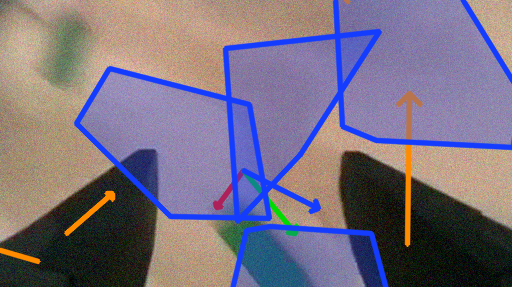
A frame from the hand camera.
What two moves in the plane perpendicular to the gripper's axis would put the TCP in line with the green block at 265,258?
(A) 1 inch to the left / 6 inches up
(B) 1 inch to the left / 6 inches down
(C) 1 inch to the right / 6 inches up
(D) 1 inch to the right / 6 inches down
D
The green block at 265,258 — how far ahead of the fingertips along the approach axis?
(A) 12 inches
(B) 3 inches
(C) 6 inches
C
